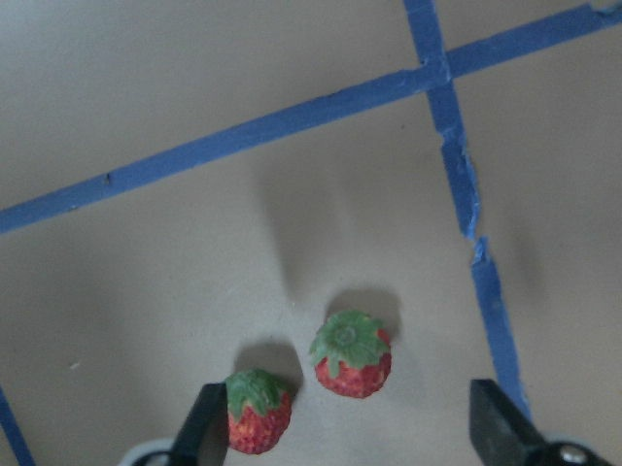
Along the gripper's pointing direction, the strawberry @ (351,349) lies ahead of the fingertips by one centimetre.
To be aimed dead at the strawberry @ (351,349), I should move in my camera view up.
